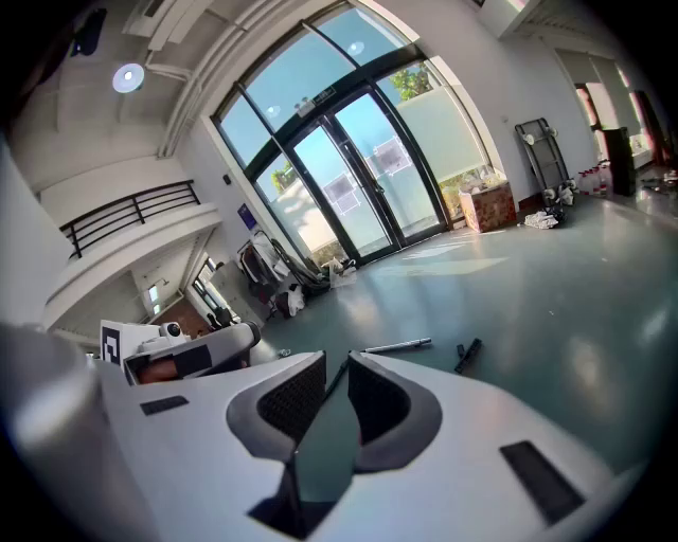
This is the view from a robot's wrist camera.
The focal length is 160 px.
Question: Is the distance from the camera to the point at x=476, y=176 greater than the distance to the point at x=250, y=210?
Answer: no

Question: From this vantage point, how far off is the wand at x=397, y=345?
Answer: 1.07m

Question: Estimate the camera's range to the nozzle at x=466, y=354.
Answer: 0.71m

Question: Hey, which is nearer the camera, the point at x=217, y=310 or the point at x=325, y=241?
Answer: the point at x=325, y=241

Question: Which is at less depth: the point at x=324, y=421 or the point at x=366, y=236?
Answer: the point at x=324, y=421

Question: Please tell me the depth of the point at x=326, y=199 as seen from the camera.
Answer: 2.45m

